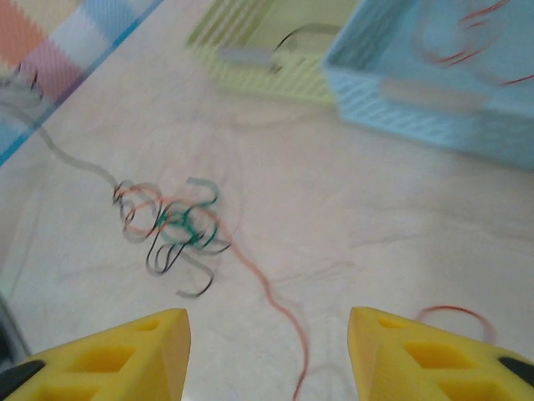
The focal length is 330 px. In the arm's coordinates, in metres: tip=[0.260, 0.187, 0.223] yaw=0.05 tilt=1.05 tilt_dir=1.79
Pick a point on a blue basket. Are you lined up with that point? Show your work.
Blue basket: pixel (386, 88)
Where the gripper would land if lowered straight down: (343, 379)
Error right in the image ≈ 0.072 m
Error up in the image ≈ 0.203 m
Image right, in the arm's axes = (cos(yaw), sin(yaw)) = (cos(0.05), sin(0.05)) = (0.999, 0.050)
Image up, in the arm's axes = (-sin(yaw), cos(yaw)) = (-0.050, 0.999)
Move = error right × image right + error up × image up = 0.072 × (0.999, 0.050) + 0.203 × (-0.050, 0.999) = (0.062, 0.206) m
Target = tip + move = (0.260, 0.187) + (0.062, 0.206) = (0.322, 0.393) m
Length of the move = √(0.062² + 0.206²) = 0.215 m
Lined up (within 0.02 m)? 0.215 ≥ 0.02, so no
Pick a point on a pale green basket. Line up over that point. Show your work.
Pale green basket: pixel (239, 58)
Where the gripper would land if lowered straight down: (343, 379)
Error right in the image ≈ -0.063 m
Error up in the image ≈ 0.312 m
Image right, in the arm's axes = (cos(yaw), sin(yaw)) = (cos(0.05), sin(0.05)) = (0.999, 0.050)
Image up, in the arm's axes = (-sin(yaw), cos(yaw)) = (-0.050, 0.999)
Move = error right × image right + error up × image up = -0.063 × (0.999, 0.050) + 0.312 × (-0.050, 0.999) = (-0.079, 0.309) m
Target = tip + move = (0.260, 0.187) + (-0.079, 0.309) = (0.181, 0.496) m
Length of the move = √((-0.079)² + 0.309²) = 0.319 m
Lined up before moving (within 0.02 m)? 0.319 ≥ 0.02, so no
